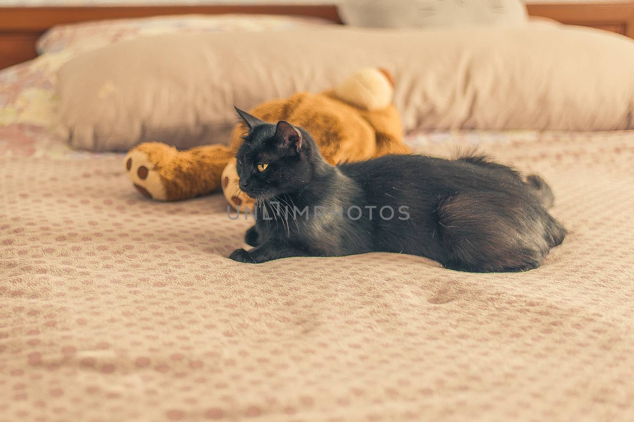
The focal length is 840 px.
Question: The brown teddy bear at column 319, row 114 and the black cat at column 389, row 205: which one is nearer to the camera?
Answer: The black cat.

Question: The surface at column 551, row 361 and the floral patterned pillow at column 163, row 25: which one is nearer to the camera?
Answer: The surface at column 551, row 361.

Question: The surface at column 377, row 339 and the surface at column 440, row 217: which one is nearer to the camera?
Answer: The surface at column 377, row 339.

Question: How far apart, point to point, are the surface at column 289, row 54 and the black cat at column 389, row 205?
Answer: 531 mm.

